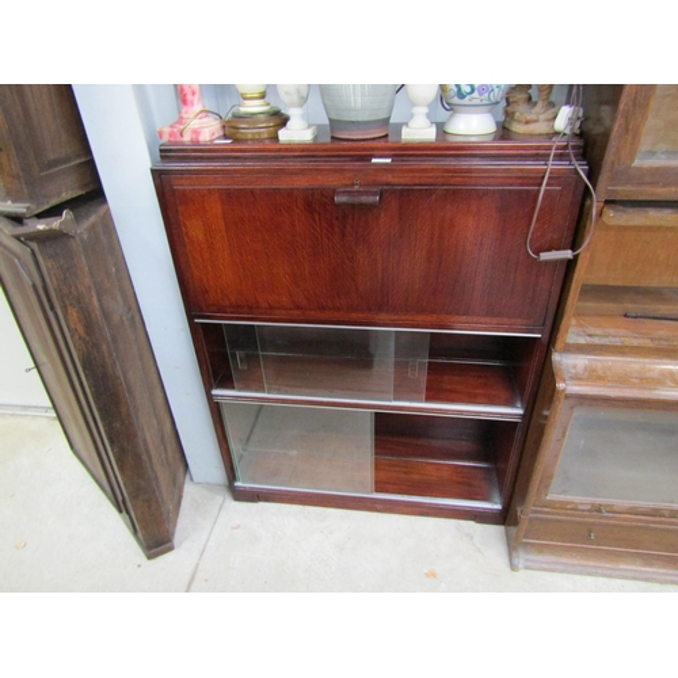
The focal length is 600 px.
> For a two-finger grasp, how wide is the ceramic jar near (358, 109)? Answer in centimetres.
15 centimeters
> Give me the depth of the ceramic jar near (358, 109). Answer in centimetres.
133 centimeters
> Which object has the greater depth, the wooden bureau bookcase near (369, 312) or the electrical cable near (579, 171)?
the wooden bureau bookcase
